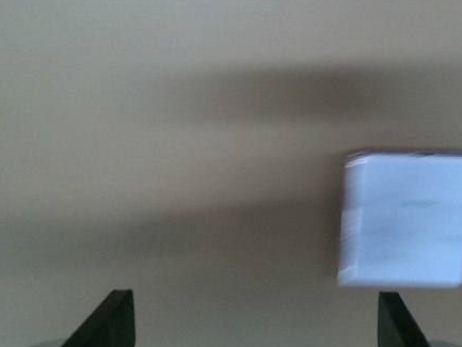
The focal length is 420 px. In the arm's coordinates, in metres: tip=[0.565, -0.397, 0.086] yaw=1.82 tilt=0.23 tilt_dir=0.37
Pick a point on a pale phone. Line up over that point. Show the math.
Pale phone: pixel (412, 219)
Going straight down, the gripper lands at: (260, 201)
Gap right in the image ≈ 0.088 m
Gap up in the image ≈ -0.008 m
Image right, in the arm's axes = (cos(yaw), sin(yaw)) = (cos(1.82), sin(1.82)) = (-0.247, 0.969)
Image up, in the arm's axes = (-sin(yaw), cos(yaw)) = (-0.969, -0.247)
Move = gap right × image right + gap up × image up = 0.088 × (-0.247, 0.969) + (-0.008) × (-0.969, -0.247) = (-0.014, 0.087) m
New position = tip + move = (0.565, -0.397) + (-0.014, 0.087) = (0.551, -0.310) m
Length of the move = √((-0.014)² + 0.087²) = 0.088 m
Lined up to begin with (within 0.02 m)? 0.088 ≥ 0.02, so no
